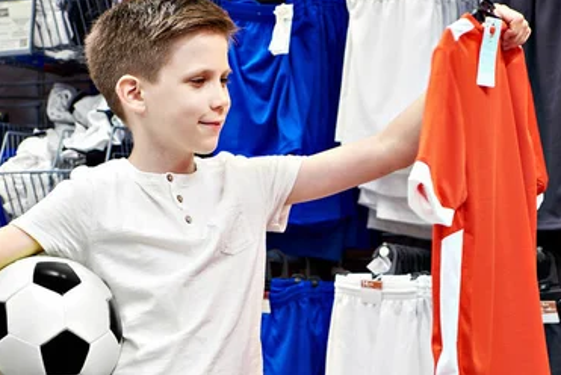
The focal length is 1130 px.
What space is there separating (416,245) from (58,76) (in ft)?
5.93

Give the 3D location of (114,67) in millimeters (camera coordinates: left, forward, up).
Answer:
(302, 2064, 219)

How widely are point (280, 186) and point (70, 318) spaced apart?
456mm

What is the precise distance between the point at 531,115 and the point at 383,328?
1.04 m

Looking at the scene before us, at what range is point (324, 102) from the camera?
3611mm

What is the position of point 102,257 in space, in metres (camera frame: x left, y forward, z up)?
(0.31, 1.96, -0.12)

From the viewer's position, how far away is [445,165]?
205cm

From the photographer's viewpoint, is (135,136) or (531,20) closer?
(135,136)

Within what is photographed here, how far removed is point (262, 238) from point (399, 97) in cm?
138

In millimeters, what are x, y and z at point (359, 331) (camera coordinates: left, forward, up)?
(-226, 3231, -415)

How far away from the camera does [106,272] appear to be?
6.41 ft

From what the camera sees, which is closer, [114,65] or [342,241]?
[114,65]

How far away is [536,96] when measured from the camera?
10.5 feet

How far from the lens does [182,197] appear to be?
6.51ft

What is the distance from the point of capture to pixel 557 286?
3.11 meters

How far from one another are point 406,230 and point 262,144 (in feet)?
1.83

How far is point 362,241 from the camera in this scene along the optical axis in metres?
3.70

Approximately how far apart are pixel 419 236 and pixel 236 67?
2.71 ft

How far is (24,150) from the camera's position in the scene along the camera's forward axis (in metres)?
4.11

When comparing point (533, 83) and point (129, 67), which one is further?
point (533, 83)

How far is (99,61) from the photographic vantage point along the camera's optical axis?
2.10m
